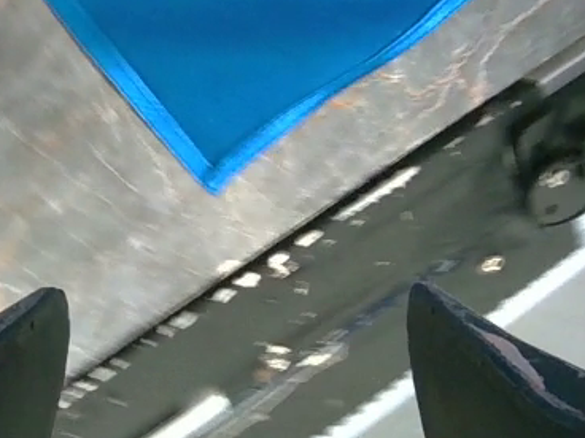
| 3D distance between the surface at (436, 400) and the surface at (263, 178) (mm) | 175 |
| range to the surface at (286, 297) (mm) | 321 |
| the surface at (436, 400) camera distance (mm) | 128 |
